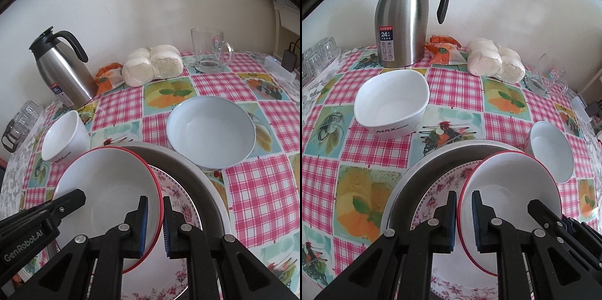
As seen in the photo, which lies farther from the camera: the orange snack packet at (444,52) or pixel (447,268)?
The orange snack packet at (444,52).
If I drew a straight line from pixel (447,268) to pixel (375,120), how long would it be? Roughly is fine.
Roughly 241 millimetres.
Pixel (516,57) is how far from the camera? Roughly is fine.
Roughly 274 millimetres.
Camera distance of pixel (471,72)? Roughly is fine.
Roughly 295 millimetres.
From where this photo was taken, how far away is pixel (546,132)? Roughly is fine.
Roughly 217 millimetres.
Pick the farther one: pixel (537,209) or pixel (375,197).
Pixel (375,197).
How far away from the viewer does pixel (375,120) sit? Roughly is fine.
Roughly 217 millimetres.
